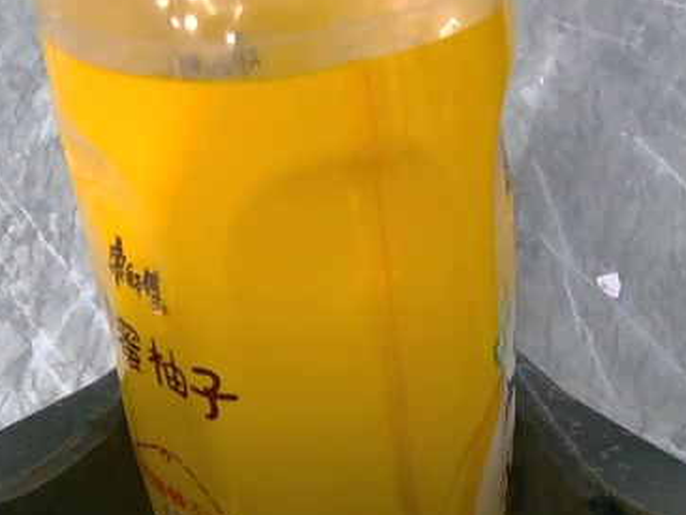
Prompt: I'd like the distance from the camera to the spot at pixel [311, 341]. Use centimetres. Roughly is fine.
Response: Approx. 7 centimetres

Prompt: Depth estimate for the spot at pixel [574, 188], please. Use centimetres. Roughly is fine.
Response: Approx. 28 centimetres

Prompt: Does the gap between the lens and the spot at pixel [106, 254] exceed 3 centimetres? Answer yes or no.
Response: Yes

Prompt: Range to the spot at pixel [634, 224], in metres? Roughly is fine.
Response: Approx. 0.27 metres

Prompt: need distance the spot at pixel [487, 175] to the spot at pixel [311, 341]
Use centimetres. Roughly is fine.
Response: Approx. 2 centimetres

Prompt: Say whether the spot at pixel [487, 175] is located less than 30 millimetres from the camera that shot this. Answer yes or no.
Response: No

